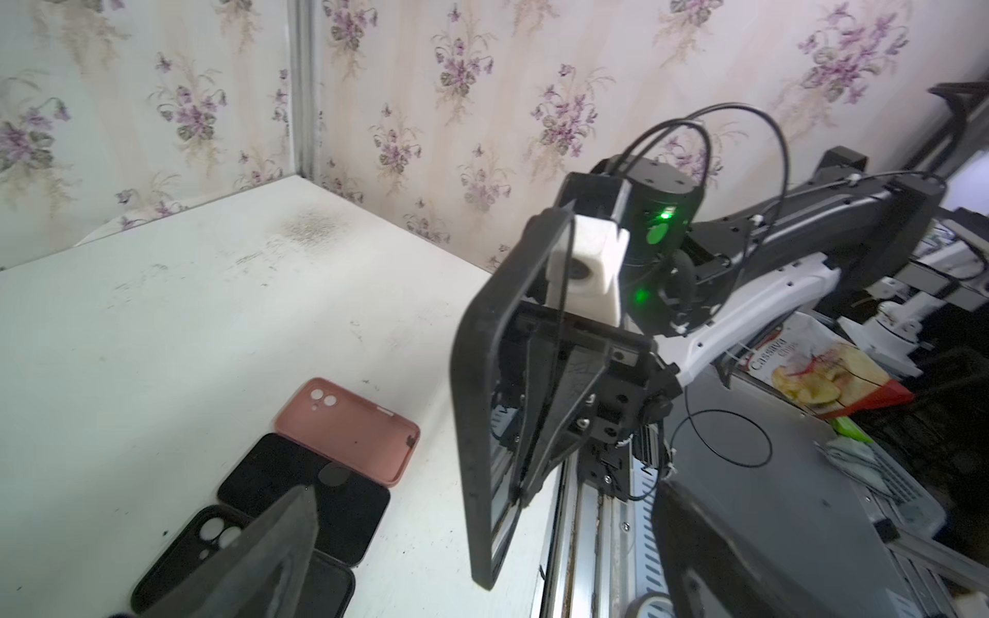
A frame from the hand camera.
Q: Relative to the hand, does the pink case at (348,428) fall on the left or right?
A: left
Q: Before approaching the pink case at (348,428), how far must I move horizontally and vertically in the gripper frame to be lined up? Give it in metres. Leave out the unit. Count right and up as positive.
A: -0.164, -0.216
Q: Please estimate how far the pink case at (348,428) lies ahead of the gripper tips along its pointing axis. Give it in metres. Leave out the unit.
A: 0.240
